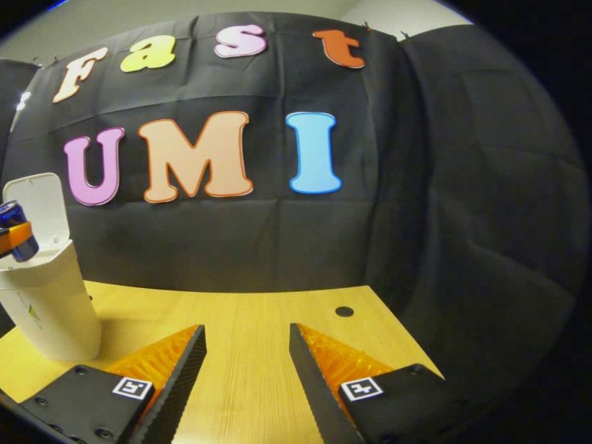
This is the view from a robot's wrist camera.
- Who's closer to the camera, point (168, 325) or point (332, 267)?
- Point (168, 325) is closer.
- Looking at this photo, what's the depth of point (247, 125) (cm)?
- Roughly 65.7 cm from the viewpoint.
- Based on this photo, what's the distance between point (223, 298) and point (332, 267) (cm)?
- My estimate is 37.8 cm.
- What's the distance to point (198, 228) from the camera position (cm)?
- 67.7 cm or so.
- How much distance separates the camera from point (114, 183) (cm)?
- Depth: 59.4 cm.
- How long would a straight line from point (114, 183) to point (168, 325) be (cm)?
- Estimated: 54.7 cm.
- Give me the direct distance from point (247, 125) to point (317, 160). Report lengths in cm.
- 24.5 cm or so.
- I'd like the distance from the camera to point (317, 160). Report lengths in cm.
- Its depth is about 70.9 cm.
